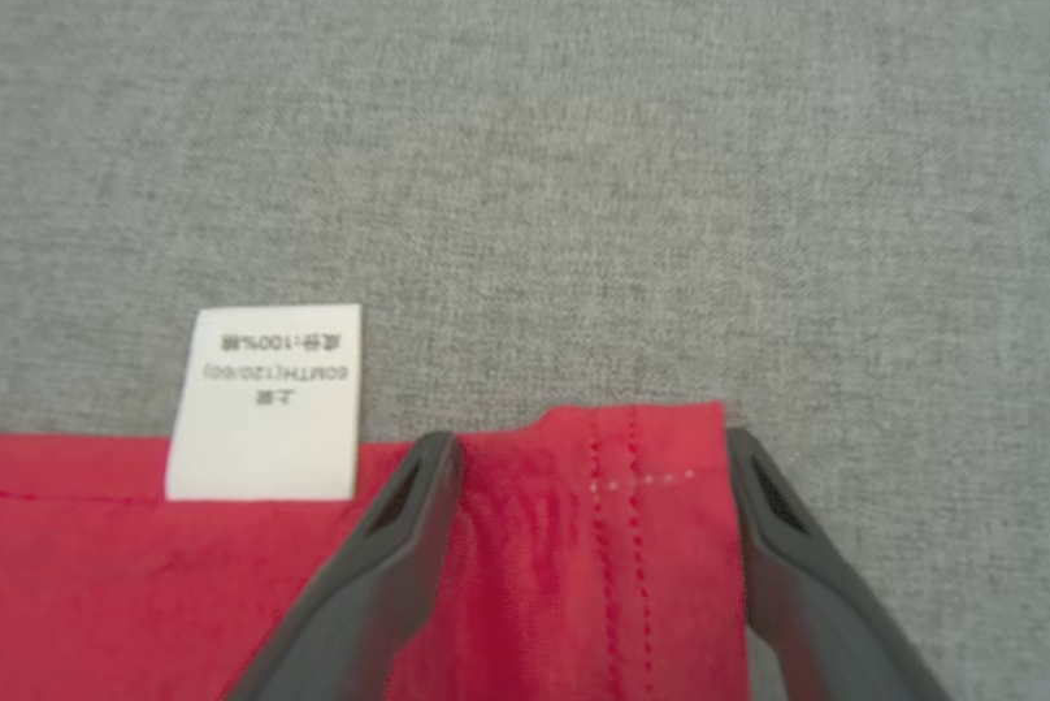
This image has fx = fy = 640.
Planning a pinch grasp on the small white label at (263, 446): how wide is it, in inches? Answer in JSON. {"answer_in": 1.0}
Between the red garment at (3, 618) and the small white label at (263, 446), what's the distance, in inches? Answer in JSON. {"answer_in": 1.8}
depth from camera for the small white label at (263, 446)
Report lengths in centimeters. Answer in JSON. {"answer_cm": 8.8}
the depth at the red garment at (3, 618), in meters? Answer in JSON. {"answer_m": 0.089}
